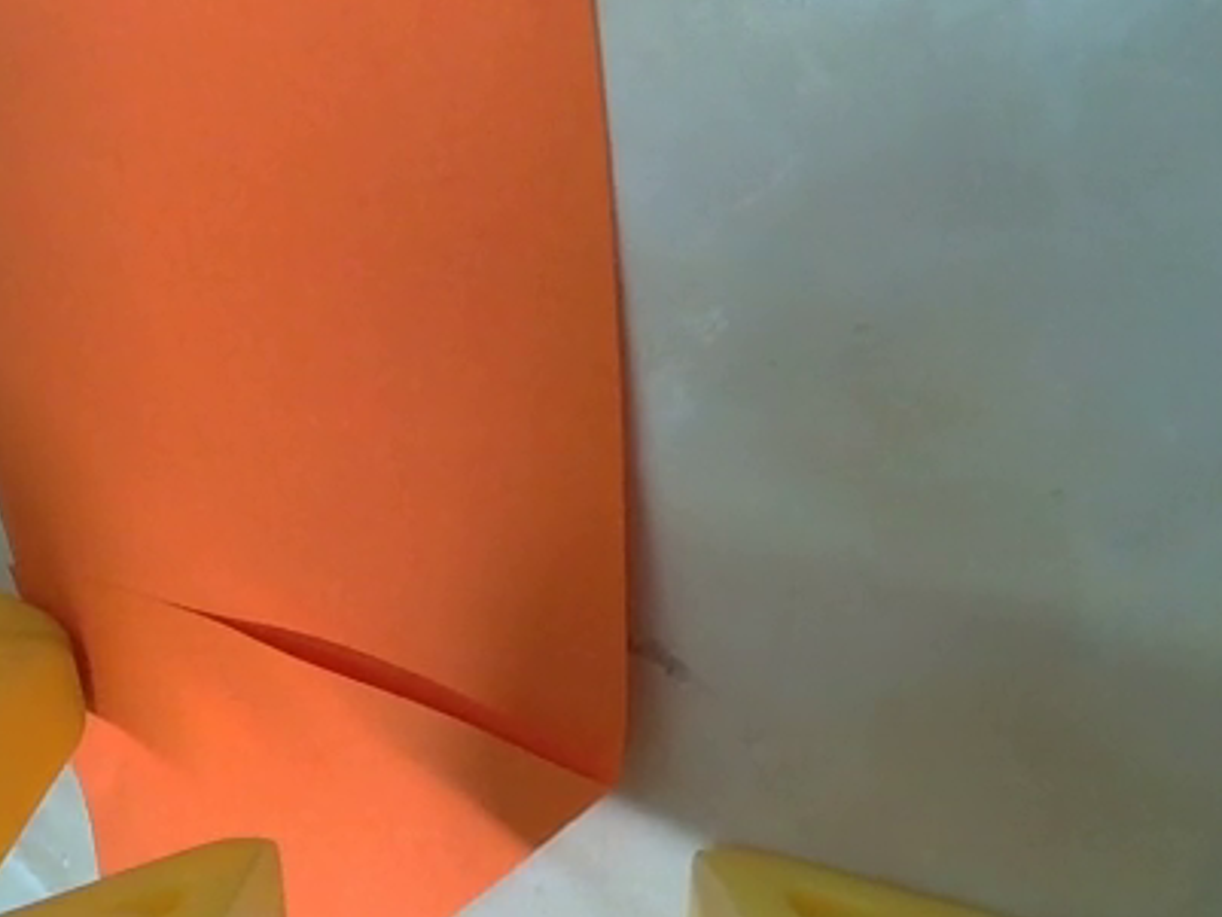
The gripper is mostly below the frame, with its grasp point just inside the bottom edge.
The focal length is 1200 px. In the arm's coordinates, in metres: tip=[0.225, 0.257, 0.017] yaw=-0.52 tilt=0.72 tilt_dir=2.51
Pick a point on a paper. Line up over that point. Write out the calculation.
Paper: pixel (242, 217)
Going straight down, the gripper lands at: (563, 837)
Error right in the image ~ -0.034 m
Error up in the image ~ 0.047 m
Image right, in the arm's axes = (cos(yaw), sin(yaw)) = (cos(-0.52), sin(-0.52)) = (0.868, -0.497)
Image up, in the arm's axes = (-sin(yaw), cos(yaw)) = (0.497, 0.868)
Move = error right * image right + error up * image up = -0.034 * (0.868, -0.497) + 0.047 * (0.497, 0.868) = (-0.006, 0.058) m
Goal = tip + move = (0.225, 0.257) + (-0.006, 0.058) = (0.219, 0.315) m
Distance to move = sqrt((-0.006)**2 + 0.058**2) = 0.058 m
Lined up to begin with (within 0.02 m)? 0.058 >= 0.02, so no
